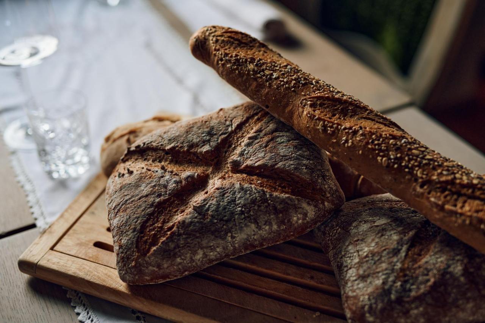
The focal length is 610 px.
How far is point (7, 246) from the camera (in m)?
0.601
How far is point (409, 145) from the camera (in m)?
0.517
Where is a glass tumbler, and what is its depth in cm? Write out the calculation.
Pixel: (60, 131)
Edge pixels: (52, 89), (69, 177)
Size in the image = sqrt((69 - 52)^2 + (177 - 89)^2) = 90 px
Real size ≈ 9.9 cm
Distance = focal length * real size / size in the image = 610 * 9.9 / 90 = 67.1 cm
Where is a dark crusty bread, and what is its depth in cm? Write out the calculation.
Pixel: (215, 192)
Edge pixels: (110, 225), (325, 157)
Size in the image = sqrt((325 - 110)^2 + (225 - 157)^2) = 225 px
Real size ≈ 20.1 cm
Distance = focal length * real size / size in the image = 610 * 20.1 / 225 = 54.5 cm
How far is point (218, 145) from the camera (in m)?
0.576
